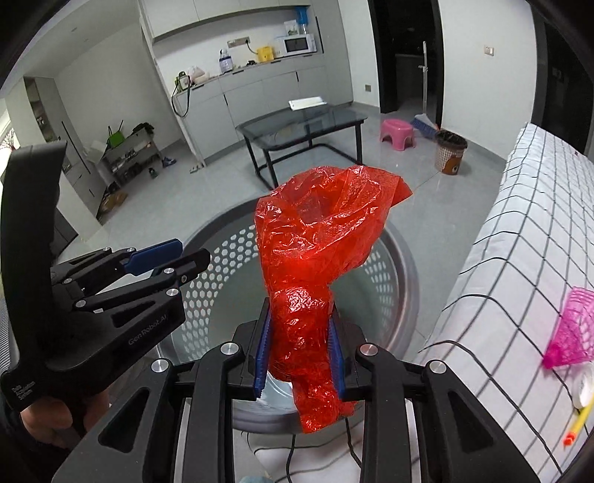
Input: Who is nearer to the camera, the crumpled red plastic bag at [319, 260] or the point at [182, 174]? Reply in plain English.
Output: The nearer to the camera, of the crumpled red plastic bag at [319, 260] and the point at [182, 174], is the crumpled red plastic bag at [319, 260].
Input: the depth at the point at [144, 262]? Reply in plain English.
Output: The estimated depth of the point at [144, 262] from the camera is 5.9 inches.
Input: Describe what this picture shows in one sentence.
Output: A black gripper holds a crumpled red plastic bag above a grey perforated basket in a room with grey cabinets, a black table and a white checked cover on the right.
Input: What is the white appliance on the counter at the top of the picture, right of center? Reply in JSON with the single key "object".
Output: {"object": "microwave"}
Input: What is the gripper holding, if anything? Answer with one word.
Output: bag
